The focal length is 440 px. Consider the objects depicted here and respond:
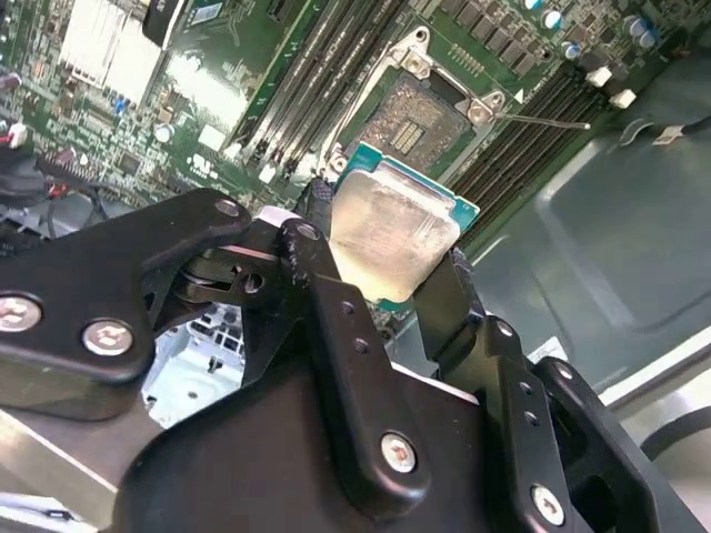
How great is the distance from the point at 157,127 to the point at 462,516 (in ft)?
0.866

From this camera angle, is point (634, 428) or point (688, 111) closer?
point (688, 111)

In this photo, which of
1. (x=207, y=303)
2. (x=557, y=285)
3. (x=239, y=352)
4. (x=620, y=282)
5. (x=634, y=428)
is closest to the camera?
(x=207, y=303)

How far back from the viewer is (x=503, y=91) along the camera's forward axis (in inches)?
9.71

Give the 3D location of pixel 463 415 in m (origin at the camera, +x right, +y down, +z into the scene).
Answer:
(0.022, 0.030, 0.086)

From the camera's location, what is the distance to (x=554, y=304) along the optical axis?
226mm

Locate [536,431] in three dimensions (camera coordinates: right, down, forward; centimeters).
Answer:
(3.4, 3.1, 8.1)

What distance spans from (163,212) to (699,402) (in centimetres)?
35.8

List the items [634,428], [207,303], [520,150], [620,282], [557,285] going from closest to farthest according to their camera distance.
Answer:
[207,303] < [620,282] < [557,285] < [520,150] < [634,428]

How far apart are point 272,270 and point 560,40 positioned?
21.6cm

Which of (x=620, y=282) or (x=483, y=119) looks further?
(x=483, y=119)

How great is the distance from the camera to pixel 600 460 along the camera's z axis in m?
0.091

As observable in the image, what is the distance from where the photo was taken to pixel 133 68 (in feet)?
0.761

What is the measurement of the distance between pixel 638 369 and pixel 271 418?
0.152m

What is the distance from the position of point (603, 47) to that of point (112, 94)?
0.273 meters

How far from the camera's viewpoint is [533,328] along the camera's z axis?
0.755ft

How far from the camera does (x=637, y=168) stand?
0.745 ft

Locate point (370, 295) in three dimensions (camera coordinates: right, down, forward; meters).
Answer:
(0.006, 0.011, 0.157)

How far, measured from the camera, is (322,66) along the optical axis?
238 millimetres

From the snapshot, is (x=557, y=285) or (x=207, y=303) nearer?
(x=207, y=303)

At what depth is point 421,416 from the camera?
0.262 feet

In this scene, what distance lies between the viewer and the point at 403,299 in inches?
6.20

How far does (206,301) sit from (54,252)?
3.5cm
